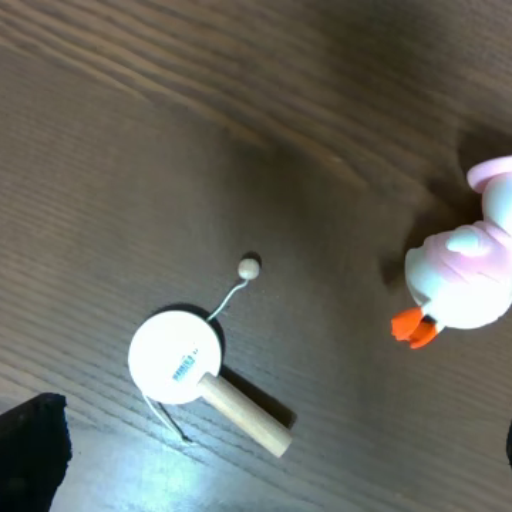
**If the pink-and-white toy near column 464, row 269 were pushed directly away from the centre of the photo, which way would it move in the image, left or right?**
Right

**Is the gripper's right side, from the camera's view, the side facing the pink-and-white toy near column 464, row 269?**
Yes

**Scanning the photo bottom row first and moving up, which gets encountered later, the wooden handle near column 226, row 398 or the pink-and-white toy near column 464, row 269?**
The pink-and-white toy

